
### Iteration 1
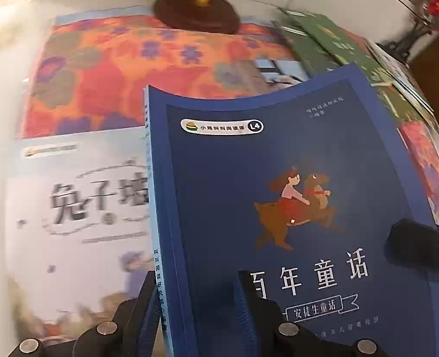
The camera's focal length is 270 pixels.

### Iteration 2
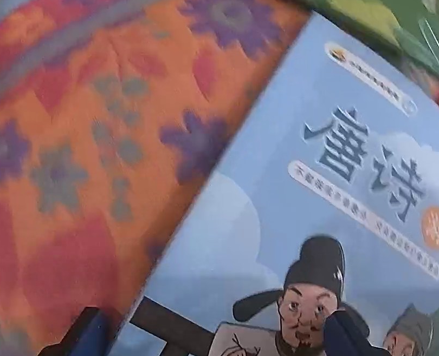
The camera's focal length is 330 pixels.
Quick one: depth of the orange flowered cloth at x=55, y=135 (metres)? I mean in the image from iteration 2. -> About 0.124 m.
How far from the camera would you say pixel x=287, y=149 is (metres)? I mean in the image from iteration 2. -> About 0.131 m.
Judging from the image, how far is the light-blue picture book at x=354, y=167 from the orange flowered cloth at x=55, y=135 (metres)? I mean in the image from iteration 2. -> About 0.125 m.
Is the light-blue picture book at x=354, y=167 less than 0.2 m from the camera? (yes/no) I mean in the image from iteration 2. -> Yes.
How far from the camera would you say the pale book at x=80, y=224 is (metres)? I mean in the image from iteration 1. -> About 0.175 m.
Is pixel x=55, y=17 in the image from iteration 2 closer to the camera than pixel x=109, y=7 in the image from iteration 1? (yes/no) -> Yes.
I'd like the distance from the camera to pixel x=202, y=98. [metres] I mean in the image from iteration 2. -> About 0.142 m.
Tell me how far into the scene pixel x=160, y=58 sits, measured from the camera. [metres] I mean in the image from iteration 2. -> About 0.144 m.
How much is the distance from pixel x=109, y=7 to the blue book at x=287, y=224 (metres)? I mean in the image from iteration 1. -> About 0.381 m.
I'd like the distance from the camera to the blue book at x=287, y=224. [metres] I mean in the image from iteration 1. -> About 0.127 m.
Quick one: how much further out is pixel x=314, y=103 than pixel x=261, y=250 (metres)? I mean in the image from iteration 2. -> About 0.020 m.
